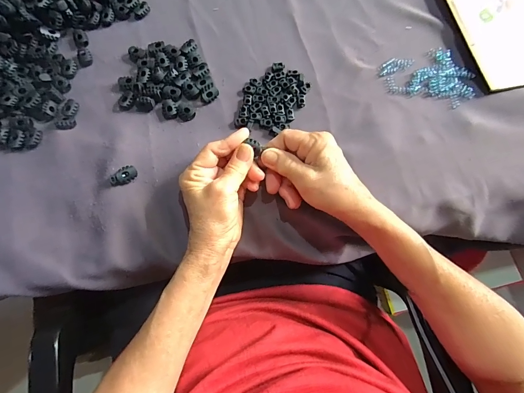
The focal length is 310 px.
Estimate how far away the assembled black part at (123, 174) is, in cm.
32.8
